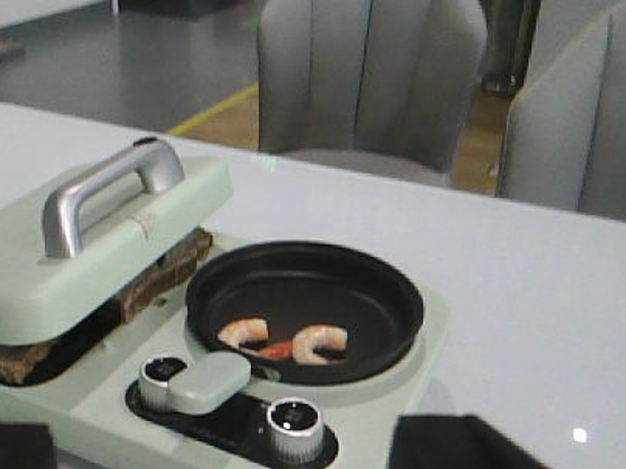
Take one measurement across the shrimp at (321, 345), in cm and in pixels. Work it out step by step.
True size ≈ 3.5 cm
Opposite edges: (293, 345), (346, 345)
Apparent size = 346 - 293 = 53 px
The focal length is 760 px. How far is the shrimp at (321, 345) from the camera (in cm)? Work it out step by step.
Depth = focal length × true size / apparent size = 760 × 3.5 / 53 = 50.2 cm
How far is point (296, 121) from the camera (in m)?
1.796
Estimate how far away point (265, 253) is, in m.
0.591
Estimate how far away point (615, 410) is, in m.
0.548
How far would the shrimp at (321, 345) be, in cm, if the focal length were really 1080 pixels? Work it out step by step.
Depth = focal length × true size / apparent size = 1080 × 3.5 / 53 = 71.3 cm
